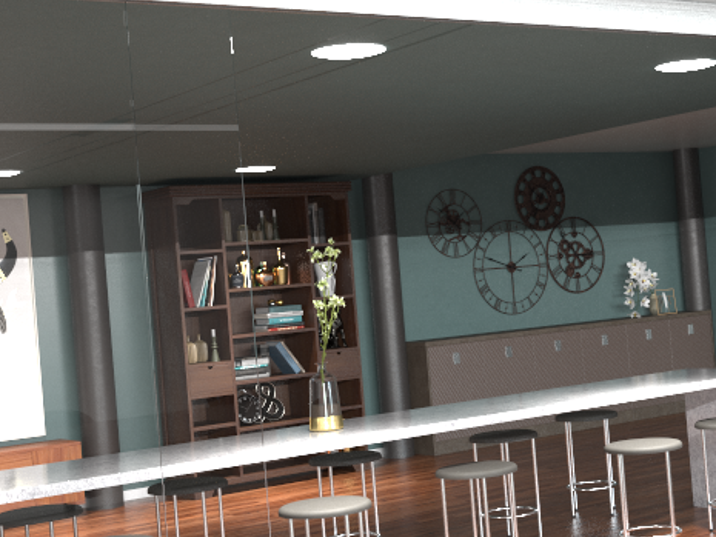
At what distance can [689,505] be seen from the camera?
6.86 metres

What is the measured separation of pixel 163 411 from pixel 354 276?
7.14m

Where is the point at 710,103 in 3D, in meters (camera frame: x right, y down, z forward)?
(1.78, -0.84, 6.78)

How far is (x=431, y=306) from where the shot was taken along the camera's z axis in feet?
34.0

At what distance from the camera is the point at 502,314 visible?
35.2 feet

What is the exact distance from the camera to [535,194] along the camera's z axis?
10953mm

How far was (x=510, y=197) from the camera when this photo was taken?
35.5 feet

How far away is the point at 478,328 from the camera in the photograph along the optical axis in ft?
34.7

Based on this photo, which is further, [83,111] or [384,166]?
[384,166]

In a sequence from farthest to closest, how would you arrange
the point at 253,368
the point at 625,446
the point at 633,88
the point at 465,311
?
the point at 465,311, the point at 633,88, the point at 625,446, the point at 253,368

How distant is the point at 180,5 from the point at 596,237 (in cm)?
864

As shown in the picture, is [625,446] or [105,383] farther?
[625,446]

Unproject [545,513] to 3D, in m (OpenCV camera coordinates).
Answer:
(0.98, 1.27, 7.05)

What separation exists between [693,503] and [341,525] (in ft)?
6.08

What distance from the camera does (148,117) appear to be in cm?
291

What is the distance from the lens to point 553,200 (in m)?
11.0

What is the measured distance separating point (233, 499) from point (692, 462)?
435 centimetres

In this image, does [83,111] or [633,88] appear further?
[633,88]

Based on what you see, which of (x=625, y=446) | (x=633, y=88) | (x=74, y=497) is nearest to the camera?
(x=74, y=497)

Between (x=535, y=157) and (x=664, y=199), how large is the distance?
147 centimetres

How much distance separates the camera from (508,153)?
10.8 metres

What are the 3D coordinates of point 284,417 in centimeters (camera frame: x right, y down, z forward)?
(-50, 102, 941)

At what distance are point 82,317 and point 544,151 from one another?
27.7ft
